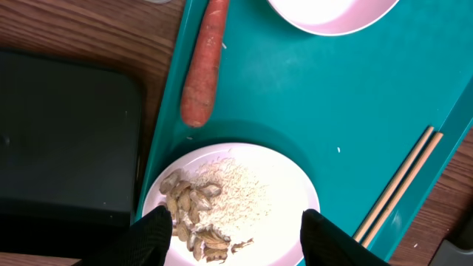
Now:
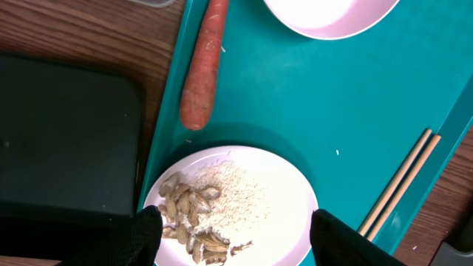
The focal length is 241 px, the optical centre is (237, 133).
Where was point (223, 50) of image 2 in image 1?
[224, 47]
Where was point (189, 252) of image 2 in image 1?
[190, 249]
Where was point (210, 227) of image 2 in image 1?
[211, 225]
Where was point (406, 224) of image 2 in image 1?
[407, 222]
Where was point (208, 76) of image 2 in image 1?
[208, 73]
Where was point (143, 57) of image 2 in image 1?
[143, 53]
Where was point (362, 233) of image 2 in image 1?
[362, 232]
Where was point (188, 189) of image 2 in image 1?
[189, 186]
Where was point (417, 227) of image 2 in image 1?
[419, 225]
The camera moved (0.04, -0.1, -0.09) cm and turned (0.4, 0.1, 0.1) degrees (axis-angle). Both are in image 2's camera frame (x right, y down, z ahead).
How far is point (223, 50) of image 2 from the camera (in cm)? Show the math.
Match in image 1: (224, 47)
Lens distortion: small
With the camera's turn undone = (224, 47) rotated by (-0.4, -0.1, -0.1) degrees = (223, 49)
Shift in y = 49 - 50 = -1 px, too small to triangulate
Estimated depth: about 21.8 cm
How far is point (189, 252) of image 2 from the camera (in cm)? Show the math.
Match in image 1: (190, 249)
Lens distortion: small
With the camera's turn undone = (190, 249) rotated by (-0.4, -0.1, -0.1) degrees = (190, 251)
Shift in x = 190 - 189 = 1 px, too small to triangulate
Estimated depth: about 27.0 cm
